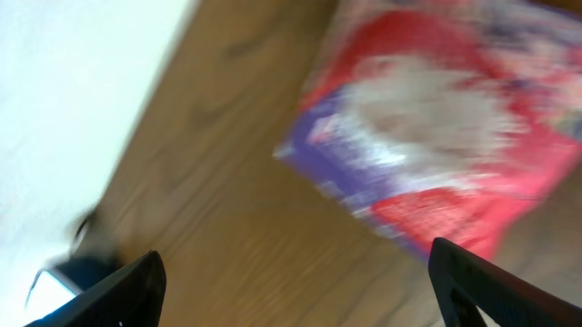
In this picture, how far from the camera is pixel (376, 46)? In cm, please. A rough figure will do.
15 cm
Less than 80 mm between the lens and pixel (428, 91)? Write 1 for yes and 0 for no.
0
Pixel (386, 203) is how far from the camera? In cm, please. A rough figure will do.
15 cm
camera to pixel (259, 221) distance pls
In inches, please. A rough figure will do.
11 in
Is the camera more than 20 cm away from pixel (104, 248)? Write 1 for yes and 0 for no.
1
